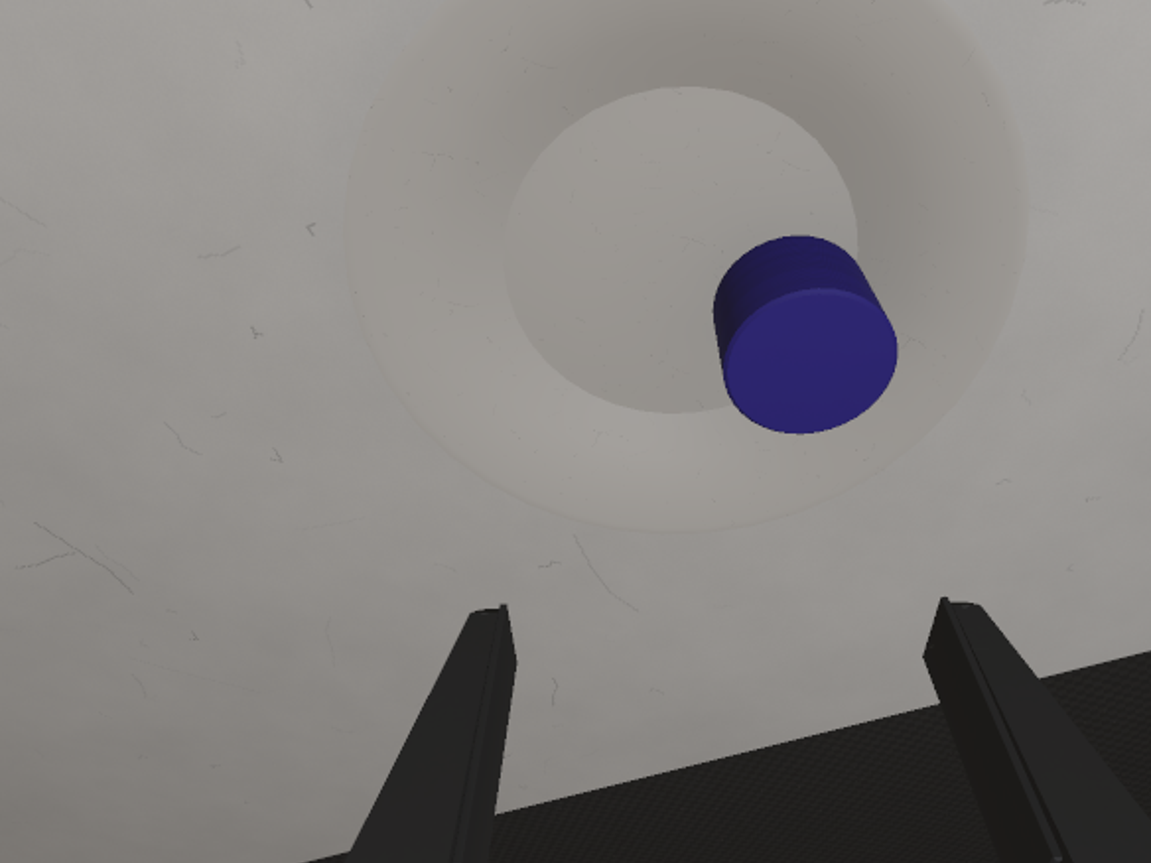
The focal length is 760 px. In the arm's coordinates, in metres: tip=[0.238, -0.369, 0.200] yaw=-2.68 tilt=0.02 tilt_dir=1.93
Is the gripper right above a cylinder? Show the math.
Cylinder: pixel (801, 335)
Where the gripper would land: (678, 254)
Error right in the picture ≈ 0.027 m
Error up in the picture ≈ -0.007 m
Picture right, in the arm's axes = (cos(yaw), sin(yaw)) = (cos(-2.68), sin(-2.68)) = (-0.895, -0.445)
Picture up, in the arm's axes = (-sin(yaw), cos(yaw)) = (0.445, -0.895)
Move = error right · picture right + error up · picture up = 0.027 · (-0.895, -0.445) + (-0.007) · (0.445, -0.895) = (-0.027, -0.006) m
New position = tip + move = (0.238, -0.369) + (-0.027, -0.006) = (0.211, -0.375) m
Length of the move = √((-0.027)² + (-0.006)²) = 0.028 m
Lined up (within 0.02 m)? 0.028 ≥ 0.02, so no
